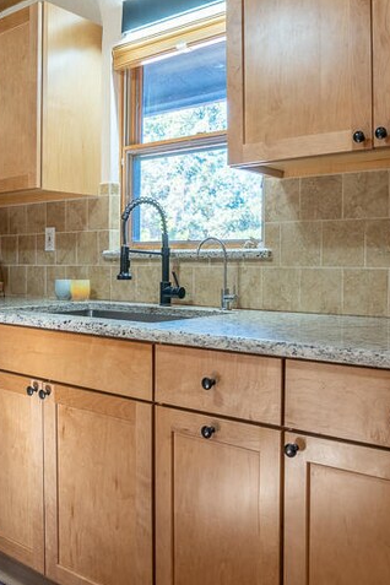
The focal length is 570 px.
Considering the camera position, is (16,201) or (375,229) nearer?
(375,229)

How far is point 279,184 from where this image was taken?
2032 mm

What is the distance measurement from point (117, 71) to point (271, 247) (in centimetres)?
124

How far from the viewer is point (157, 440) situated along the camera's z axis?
1563 mm

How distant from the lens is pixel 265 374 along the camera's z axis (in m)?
1.32

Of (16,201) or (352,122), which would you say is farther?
(16,201)

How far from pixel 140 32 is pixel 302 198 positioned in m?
1.19

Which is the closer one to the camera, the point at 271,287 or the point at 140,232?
the point at 271,287

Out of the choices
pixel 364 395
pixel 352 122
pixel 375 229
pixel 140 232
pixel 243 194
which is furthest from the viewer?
pixel 140 232

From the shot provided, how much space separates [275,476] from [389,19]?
3.88 feet

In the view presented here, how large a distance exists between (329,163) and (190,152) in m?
0.86

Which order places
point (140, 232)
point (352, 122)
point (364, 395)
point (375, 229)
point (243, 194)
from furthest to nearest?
point (140, 232) → point (243, 194) → point (375, 229) → point (352, 122) → point (364, 395)

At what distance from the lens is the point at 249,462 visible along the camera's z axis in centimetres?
137

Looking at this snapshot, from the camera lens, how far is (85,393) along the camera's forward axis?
1.75 meters

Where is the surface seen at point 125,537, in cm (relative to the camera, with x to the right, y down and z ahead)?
(-19, 70, 166)

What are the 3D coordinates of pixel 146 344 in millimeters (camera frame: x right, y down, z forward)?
(-130, 139, 1577)

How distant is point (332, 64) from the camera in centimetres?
152

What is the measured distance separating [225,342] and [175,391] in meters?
0.23

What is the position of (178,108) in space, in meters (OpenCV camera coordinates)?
(-0.07, -0.82, 2.51)

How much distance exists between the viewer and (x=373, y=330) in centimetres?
147

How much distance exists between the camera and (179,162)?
2510 millimetres

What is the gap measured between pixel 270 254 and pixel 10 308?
0.98 meters

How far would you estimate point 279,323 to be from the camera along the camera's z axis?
66.3 inches
